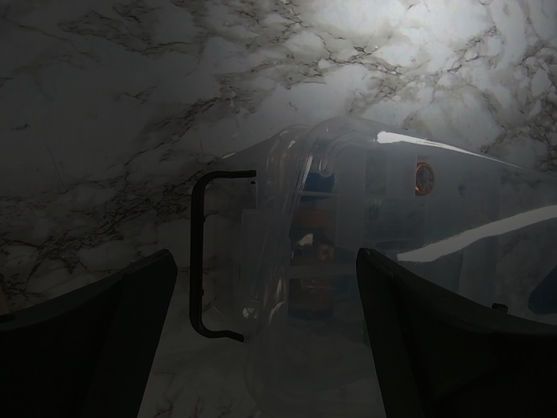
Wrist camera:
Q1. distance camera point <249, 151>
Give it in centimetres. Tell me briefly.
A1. Approximately 31.5 cm.

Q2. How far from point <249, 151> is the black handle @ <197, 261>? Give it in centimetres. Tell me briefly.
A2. roughly 10.9 cm

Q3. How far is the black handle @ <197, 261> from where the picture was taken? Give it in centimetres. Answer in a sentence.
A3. The black handle @ <197, 261> sits about 29.5 cm away.

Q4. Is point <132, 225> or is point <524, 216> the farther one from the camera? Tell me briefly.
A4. point <524, 216>

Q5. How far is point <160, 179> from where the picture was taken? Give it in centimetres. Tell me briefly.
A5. Close to 28.1 cm.

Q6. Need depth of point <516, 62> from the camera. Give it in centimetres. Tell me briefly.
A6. 50.0 cm.

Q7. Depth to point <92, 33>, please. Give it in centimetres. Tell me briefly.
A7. Somewhere near 25.4 cm.

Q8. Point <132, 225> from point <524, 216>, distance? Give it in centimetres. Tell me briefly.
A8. Estimated: 56.1 cm.

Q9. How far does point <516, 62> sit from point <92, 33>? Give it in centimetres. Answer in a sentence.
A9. The distance is about 55.6 cm.

